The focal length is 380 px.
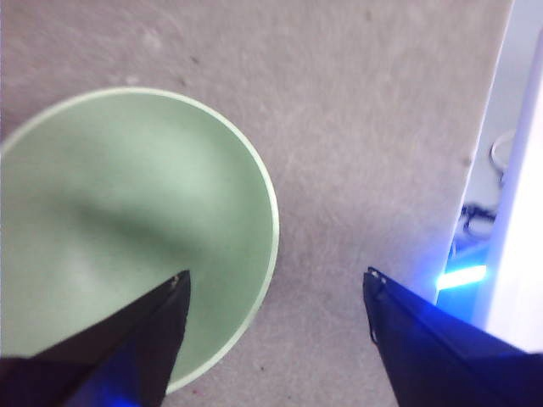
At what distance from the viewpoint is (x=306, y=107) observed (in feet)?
1.059

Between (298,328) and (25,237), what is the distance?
185 mm

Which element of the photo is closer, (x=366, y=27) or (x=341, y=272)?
(x=341, y=272)

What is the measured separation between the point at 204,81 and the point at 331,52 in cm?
11.2

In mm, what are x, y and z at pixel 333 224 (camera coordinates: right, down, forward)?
(44, 16, 301)

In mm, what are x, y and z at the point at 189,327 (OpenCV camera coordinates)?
(-54, 76, 236)

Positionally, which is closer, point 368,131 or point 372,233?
point 372,233

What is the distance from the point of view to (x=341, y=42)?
1.105ft

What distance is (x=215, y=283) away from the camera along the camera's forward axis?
25.2 centimetres

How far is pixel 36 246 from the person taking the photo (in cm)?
22.6

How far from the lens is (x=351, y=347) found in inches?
3.22

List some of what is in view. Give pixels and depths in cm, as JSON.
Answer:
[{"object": "green bowl", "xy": [127, 230], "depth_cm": 26.5}]

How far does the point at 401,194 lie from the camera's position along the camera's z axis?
0.311 meters

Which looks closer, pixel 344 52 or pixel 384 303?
pixel 384 303

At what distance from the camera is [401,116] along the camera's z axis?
1.076ft

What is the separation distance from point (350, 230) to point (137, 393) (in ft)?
0.853

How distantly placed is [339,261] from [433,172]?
0.359 feet

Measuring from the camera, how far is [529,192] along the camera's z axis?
0.976 ft
